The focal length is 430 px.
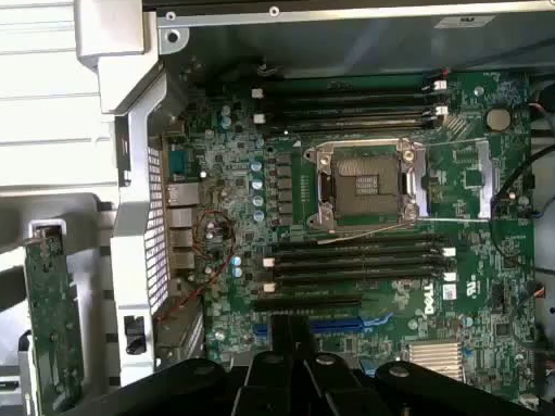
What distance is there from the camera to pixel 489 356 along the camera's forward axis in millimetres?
375

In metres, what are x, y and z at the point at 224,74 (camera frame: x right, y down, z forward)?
(-0.041, -0.102, 0.323)

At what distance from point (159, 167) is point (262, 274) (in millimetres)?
123

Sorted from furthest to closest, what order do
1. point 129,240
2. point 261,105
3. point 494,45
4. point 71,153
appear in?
point 71,153 > point 261,105 > point 494,45 > point 129,240

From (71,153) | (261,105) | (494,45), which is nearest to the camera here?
(494,45)

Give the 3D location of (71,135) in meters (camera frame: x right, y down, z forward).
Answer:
(-0.183, -0.065, 0.368)

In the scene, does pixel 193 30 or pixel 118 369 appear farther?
pixel 118 369

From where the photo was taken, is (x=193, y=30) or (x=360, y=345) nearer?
(x=193, y=30)

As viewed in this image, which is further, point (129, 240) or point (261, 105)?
point (261, 105)

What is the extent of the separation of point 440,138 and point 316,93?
111 millimetres

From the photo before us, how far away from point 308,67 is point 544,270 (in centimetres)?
26.2

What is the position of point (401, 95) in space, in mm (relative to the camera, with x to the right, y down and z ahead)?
(102, -94, 359)

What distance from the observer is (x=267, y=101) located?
0.348 metres

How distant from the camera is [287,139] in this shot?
358 mm

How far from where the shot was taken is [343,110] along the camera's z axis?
0.358m

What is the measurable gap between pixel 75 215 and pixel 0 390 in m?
0.159

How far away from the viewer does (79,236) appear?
0.347 meters

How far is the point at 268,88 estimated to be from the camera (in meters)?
0.347

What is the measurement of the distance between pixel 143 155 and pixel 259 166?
0.465ft

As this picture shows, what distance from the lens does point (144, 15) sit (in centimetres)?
20.3

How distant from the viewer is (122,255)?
8.06 inches

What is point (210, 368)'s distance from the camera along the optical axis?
4.12 inches

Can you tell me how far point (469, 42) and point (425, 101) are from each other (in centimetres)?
7.6
